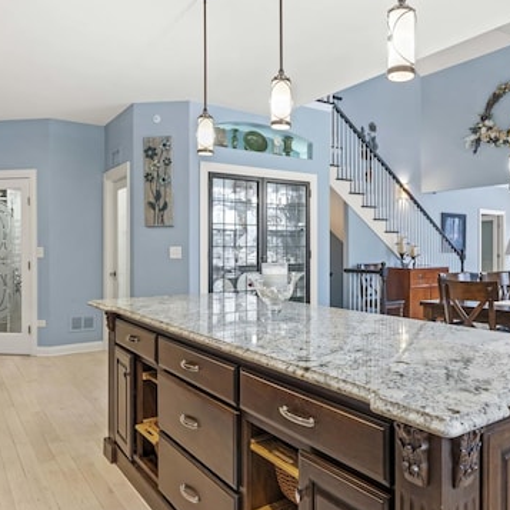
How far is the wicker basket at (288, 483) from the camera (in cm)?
162.1
